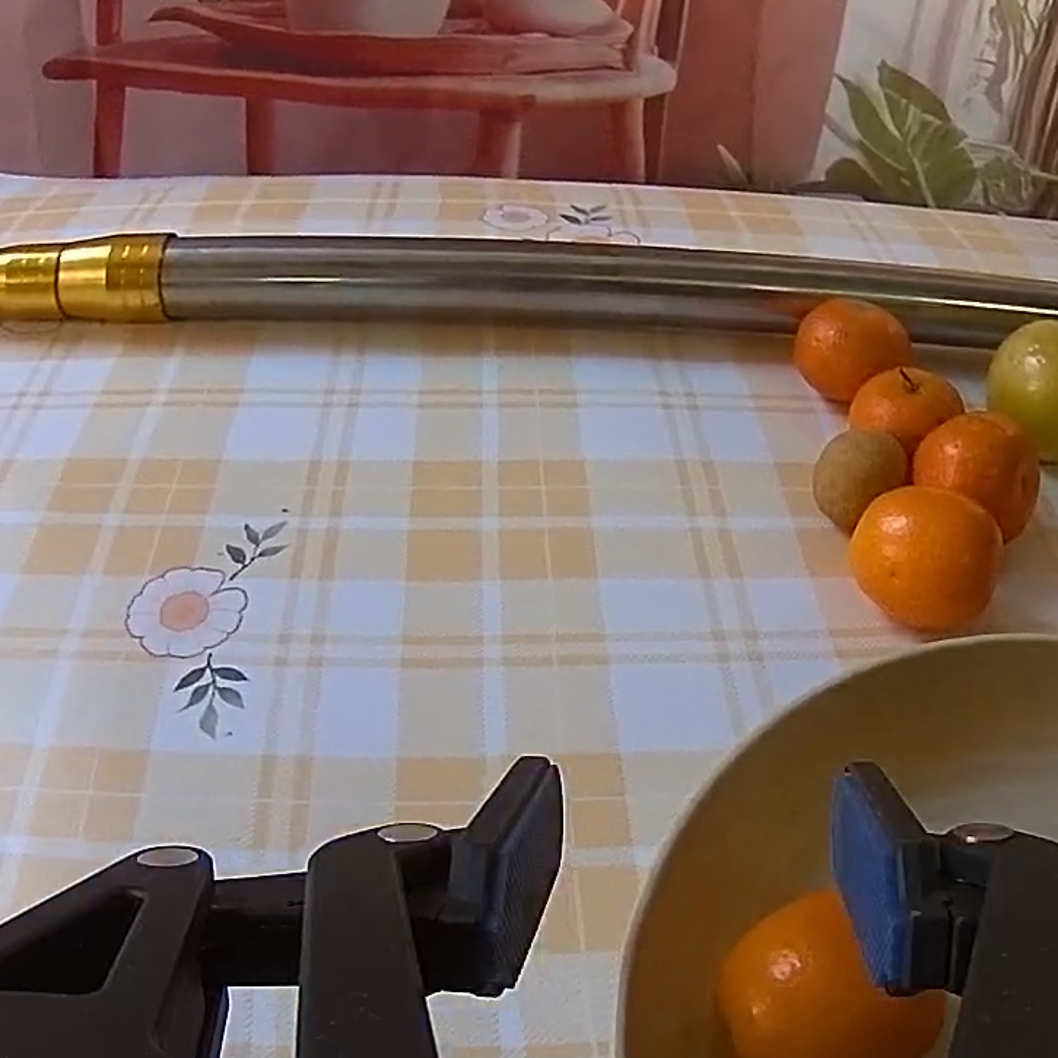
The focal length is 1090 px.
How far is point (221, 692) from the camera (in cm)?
23.1
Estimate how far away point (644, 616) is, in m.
0.27
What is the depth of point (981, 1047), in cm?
6.7
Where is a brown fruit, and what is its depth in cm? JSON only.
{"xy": [860, 464], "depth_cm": 29.2}
